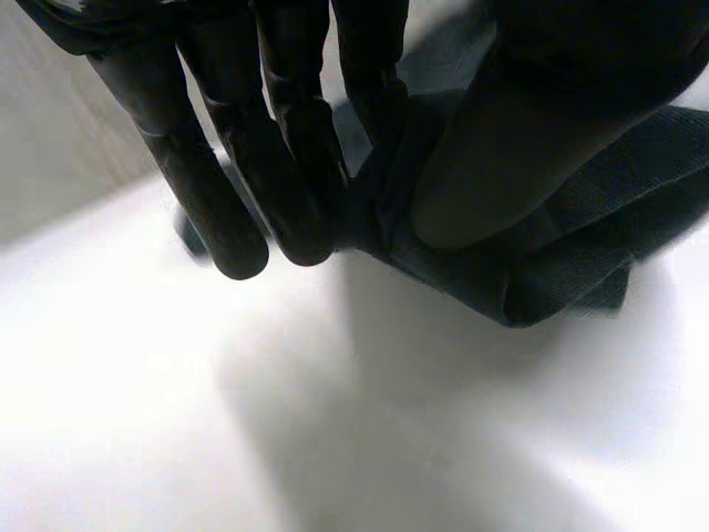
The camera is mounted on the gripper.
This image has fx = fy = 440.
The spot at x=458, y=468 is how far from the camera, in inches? approx. 8 in
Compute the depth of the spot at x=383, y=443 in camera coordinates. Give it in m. approx. 0.21 m
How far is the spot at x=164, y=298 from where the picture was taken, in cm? approx. 33 cm
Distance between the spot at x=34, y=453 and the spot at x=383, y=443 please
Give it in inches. approx. 7 in
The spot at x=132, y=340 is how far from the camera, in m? approx. 0.29 m
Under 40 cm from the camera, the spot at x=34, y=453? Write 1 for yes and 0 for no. 1
